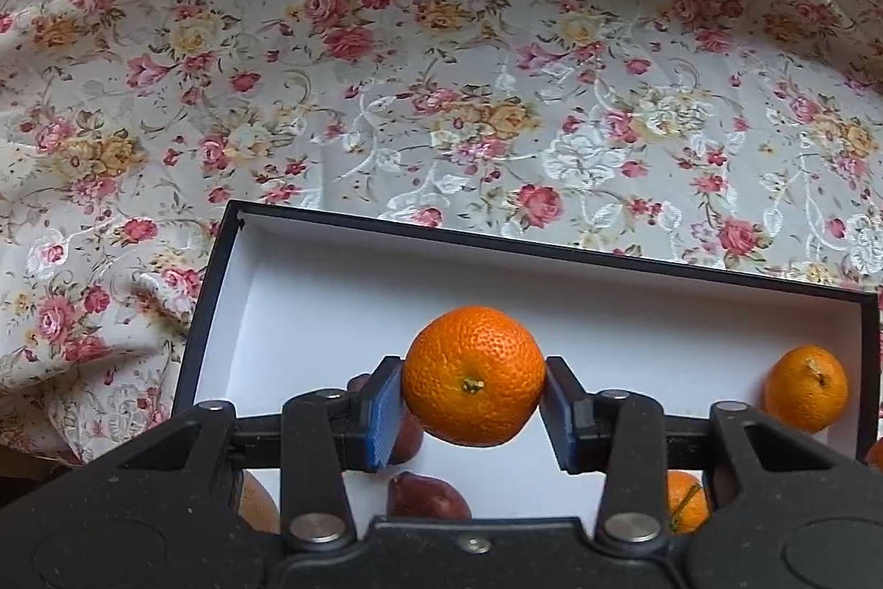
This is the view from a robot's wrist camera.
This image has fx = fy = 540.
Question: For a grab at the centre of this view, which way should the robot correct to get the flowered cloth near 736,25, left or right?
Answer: right

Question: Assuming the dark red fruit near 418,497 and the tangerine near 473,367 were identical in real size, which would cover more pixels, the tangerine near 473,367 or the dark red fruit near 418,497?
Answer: the tangerine

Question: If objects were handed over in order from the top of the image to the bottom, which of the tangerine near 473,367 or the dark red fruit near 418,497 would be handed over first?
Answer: the tangerine

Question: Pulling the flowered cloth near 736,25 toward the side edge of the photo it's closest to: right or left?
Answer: right

